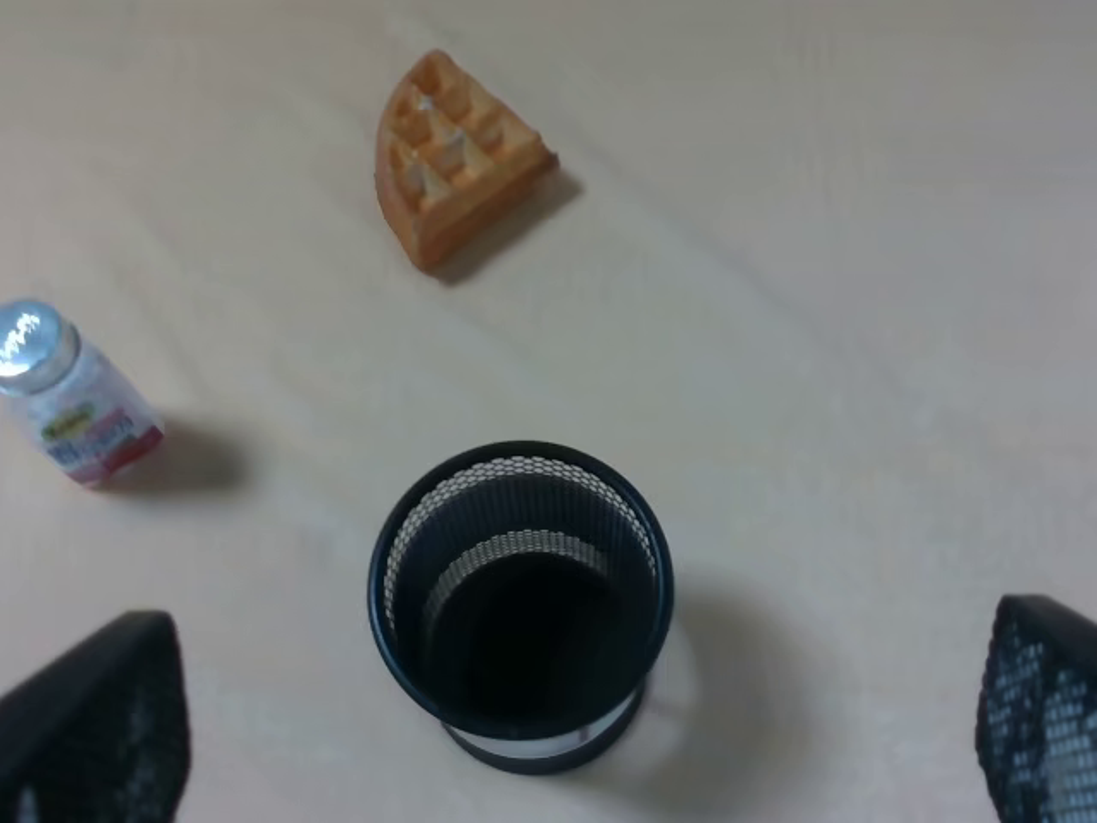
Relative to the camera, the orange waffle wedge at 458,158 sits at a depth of 46.2 centimetres.
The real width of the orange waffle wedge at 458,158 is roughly 7.4 centimetres.
